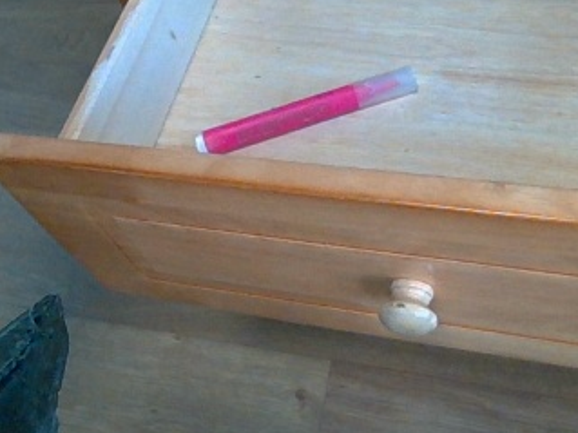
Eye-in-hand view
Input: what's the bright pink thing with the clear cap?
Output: a marker pen
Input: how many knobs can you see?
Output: There is one knob in view.
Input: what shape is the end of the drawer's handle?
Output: It's rounded.
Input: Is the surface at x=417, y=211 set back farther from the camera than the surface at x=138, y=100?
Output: nope
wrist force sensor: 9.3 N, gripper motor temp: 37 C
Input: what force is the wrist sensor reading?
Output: The wrist force sensor reads 9.3 N.
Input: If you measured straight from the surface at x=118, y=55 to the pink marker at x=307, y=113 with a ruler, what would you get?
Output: 10.8 cm
